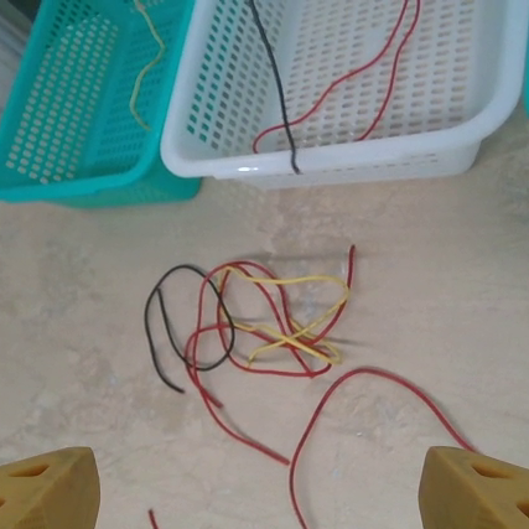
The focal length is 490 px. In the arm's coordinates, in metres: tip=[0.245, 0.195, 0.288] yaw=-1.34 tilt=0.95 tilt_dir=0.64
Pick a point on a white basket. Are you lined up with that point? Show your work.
White basket: at (358, 155)
Where the gripper would land if lowered straight down: (465, 480)
Offset right in the picture ≈ -0.021 m
Offset up in the picture ≈ 0.191 m
Picture right, in the arm's axes = (cos(yaw), sin(yaw)) = (cos(-1.34), sin(-1.34)) = (0.229, -0.973)
Picture up, in the arm's axes = (-sin(yaw), cos(yaw)) = (0.973, 0.229)
Move = offset right · picture right + offset up · picture up = -0.021 · (0.229, -0.973) + 0.191 · (0.973, 0.229) = (0.181, 0.064) m
Goal = tip + move = (0.245, 0.195) + (0.181, 0.064) = (0.426, 0.259) m
Distance to move = √(0.181² + 0.064²) = 0.192 m
Lined up (within 0.02 m)? 0.192 ≥ 0.02, so no
